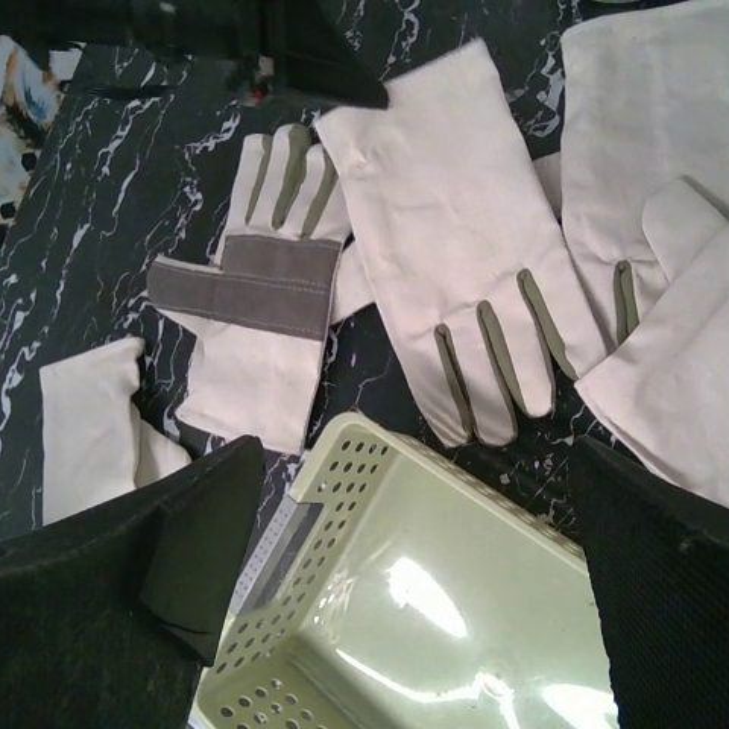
To keep a napkin apart from the white glove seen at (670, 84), which side of the photo, left or right, should it be placed on?
Left.
Which side border of the image, right or left, has more space between it and the white glove?
Left.
